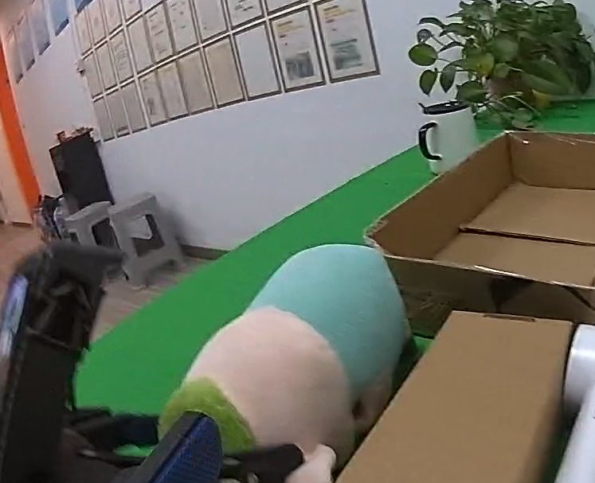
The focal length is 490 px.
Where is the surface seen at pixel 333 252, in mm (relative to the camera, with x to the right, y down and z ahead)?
(23, 7, 317)

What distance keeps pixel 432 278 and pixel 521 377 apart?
0.447 ft

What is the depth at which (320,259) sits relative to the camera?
0.31 metres

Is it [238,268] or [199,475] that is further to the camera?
[238,268]

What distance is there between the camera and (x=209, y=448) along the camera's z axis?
0.353ft

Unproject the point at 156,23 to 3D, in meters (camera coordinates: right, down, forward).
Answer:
(-0.954, -1.350, 2.797)

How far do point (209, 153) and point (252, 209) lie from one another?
0.46 m

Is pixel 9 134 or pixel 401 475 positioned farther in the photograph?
pixel 9 134

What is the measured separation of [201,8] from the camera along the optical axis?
7.989 feet

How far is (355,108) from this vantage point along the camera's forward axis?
1944mm

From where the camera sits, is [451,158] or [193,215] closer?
[451,158]

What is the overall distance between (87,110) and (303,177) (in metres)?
2.74

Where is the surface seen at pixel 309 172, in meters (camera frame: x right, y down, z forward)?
(0.051, -0.323, 2.288)

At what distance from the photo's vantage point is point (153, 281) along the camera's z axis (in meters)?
3.29

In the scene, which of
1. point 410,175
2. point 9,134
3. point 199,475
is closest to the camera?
point 199,475

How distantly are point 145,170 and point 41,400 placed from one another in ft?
12.03

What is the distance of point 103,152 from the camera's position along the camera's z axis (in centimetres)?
413.1

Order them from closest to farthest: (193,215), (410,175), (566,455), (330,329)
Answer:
(566,455)
(330,329)
(410,175)
(193,215)

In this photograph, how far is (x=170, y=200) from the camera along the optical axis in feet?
11.35

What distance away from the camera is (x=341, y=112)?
2.01 metres

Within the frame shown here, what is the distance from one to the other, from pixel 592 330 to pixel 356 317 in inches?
5.61

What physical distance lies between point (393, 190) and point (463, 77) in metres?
0.68

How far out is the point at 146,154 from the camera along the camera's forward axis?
350.7 centimetres
